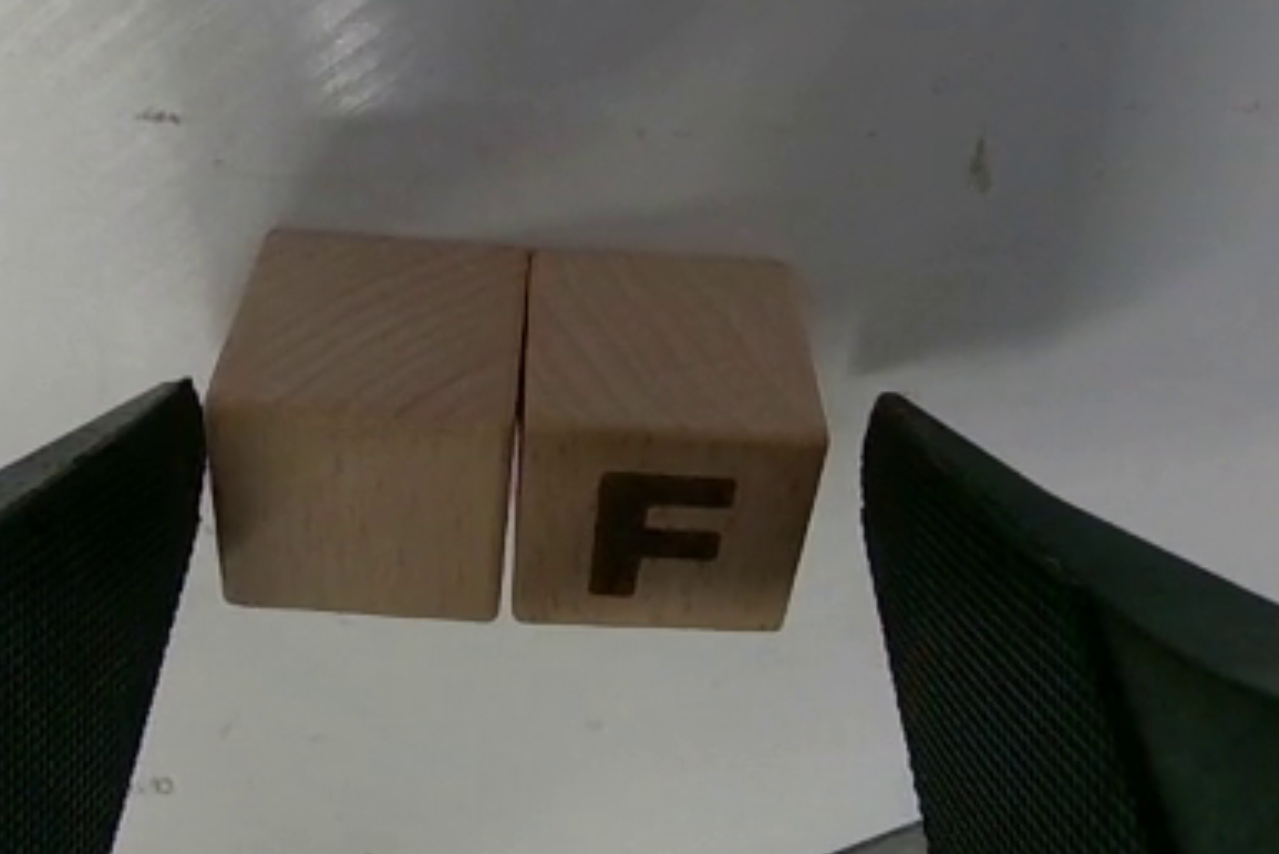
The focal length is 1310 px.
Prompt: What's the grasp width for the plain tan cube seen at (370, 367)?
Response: roughly 0.030 m

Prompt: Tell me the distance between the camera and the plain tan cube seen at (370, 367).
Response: It's 0.129 m away.

